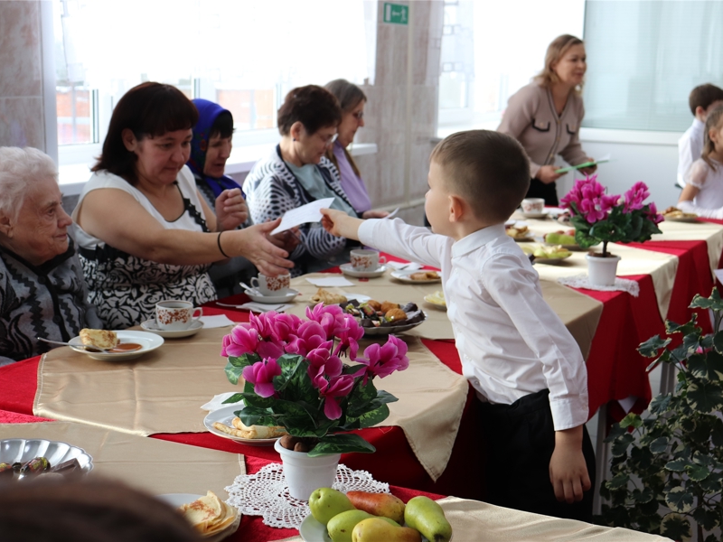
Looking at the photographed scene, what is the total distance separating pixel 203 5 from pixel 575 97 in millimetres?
2644

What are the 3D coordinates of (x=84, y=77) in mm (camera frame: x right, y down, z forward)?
(-1114, -779, 3221)

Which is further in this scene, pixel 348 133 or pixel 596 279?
pixel 348 133

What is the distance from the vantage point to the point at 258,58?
425 cm

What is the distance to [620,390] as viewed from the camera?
2.73 meters

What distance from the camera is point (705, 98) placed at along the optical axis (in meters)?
5.94

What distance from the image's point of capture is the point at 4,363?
2.00 metres

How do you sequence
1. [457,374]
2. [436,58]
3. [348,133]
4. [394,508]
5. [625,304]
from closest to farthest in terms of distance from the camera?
1. [394,508]
2. [457,374]
3. [625,304]
4. [348,133]
5. [436,58]

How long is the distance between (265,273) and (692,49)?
615 cm

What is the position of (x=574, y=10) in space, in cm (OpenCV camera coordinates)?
(200, -245, 762)

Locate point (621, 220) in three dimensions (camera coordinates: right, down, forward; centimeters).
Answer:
(90, -17, 282)

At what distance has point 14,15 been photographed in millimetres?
2900

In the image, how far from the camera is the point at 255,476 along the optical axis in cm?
122

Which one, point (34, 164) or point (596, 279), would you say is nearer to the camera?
point (34, 164)

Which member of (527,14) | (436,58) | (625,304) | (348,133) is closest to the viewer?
(625,304)

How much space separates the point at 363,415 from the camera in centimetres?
113

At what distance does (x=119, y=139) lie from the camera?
257cm

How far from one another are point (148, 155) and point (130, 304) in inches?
18.6

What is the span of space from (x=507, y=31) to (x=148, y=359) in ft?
20.7

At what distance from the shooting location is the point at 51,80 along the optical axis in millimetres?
3101

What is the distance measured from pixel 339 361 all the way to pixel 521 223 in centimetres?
314

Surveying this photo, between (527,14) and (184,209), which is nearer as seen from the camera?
(184,209)

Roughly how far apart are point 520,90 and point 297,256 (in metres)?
2.43
